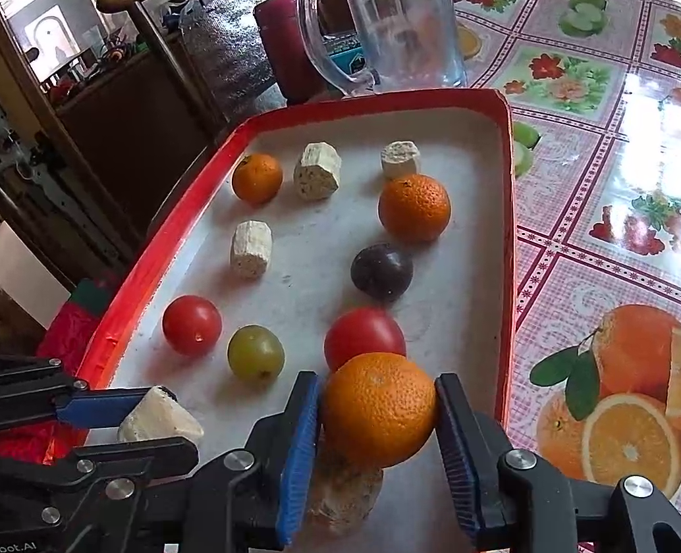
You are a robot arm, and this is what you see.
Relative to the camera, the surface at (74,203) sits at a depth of 100.2 cm.
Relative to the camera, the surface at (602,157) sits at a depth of 21.2 cm.
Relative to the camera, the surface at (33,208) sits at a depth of 89.6 cm.
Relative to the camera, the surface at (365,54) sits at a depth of 28.3 cm.
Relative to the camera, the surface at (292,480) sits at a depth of 7.8 cm.
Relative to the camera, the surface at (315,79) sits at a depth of 44.7 cm.
